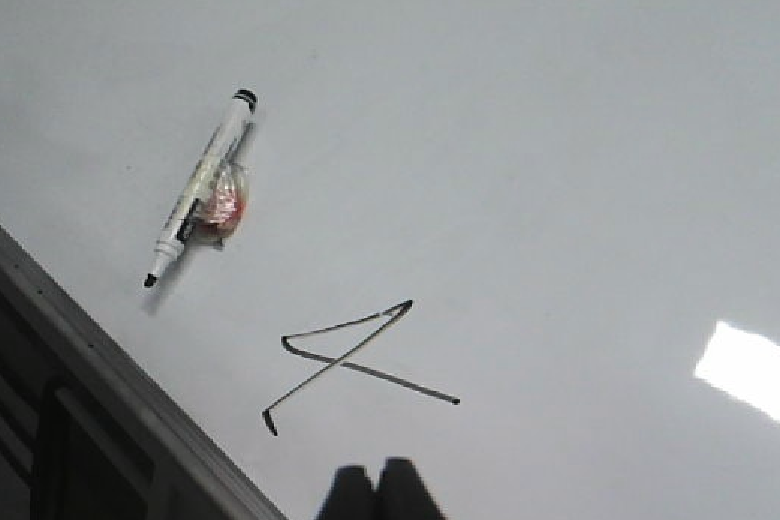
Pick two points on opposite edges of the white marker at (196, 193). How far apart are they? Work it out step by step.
True size ~ 13.8 cm
Edge pixels: (148, 286), (249, 92)
Size in the image = sqrt((249 - 148)**2 + (286 - 92)**2) = 219 px
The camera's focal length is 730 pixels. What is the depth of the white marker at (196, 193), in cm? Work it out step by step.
Distance = focal length * true size / size in the image = 730 * 13.8 / 219 = 46.0 cm
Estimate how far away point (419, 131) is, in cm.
42.9
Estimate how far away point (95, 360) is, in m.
0.41
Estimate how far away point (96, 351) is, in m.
0.41
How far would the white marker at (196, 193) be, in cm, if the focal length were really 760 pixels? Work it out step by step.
Distance = focal length * true size / size in the image = 760 * 13.8 / 219 = 47.9 cm
